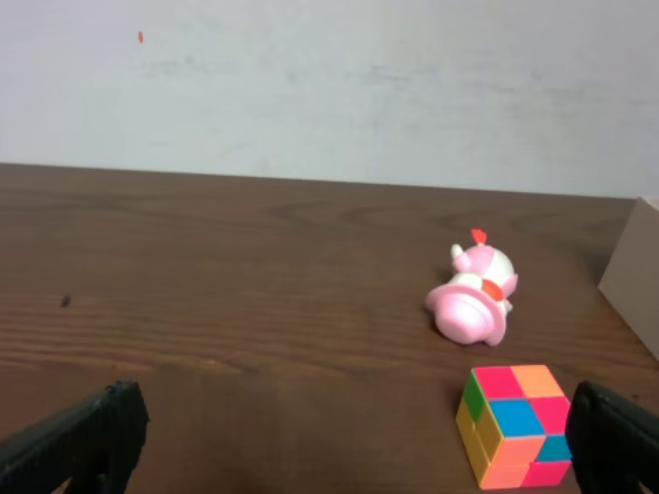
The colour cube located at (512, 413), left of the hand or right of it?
right
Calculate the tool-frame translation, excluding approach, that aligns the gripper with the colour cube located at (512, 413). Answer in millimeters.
right: 91 millimeters and down: 117 millimeters
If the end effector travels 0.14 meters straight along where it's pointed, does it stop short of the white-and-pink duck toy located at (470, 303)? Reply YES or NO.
YES
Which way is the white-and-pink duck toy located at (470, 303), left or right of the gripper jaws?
right
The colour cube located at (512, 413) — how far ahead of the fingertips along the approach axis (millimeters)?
109 millimeters
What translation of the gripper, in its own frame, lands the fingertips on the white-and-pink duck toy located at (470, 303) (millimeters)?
right: 92 millimeters, down: 115 millimeters and forward: 216 millimeters
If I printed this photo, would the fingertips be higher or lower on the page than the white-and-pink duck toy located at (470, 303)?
lower
